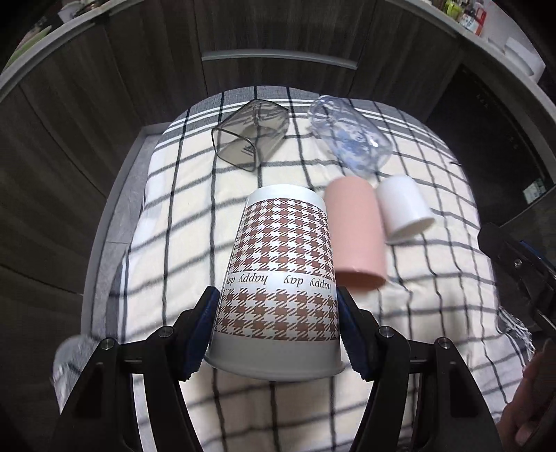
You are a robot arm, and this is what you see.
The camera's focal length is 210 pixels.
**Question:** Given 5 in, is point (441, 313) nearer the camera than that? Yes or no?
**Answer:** No

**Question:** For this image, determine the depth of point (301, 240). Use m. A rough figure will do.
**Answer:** 0.10 m

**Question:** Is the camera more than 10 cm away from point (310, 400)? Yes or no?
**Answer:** Yes

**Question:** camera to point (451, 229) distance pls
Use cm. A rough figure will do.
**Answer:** 26 cm

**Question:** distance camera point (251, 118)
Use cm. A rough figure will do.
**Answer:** 24 cm

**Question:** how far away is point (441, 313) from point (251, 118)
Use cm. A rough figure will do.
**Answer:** 36 cm

